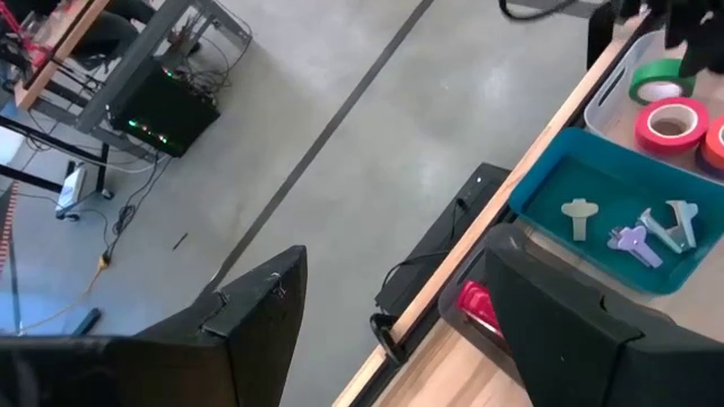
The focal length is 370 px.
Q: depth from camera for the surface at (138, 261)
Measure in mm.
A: About 2490 mm
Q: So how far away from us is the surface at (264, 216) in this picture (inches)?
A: About 79.8 in
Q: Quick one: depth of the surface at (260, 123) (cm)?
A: About 235.0 cm
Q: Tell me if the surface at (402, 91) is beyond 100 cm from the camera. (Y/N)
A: Y
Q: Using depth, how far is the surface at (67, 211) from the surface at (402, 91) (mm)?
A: About 3065 mm
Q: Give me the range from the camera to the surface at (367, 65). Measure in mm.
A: About 2044 mm
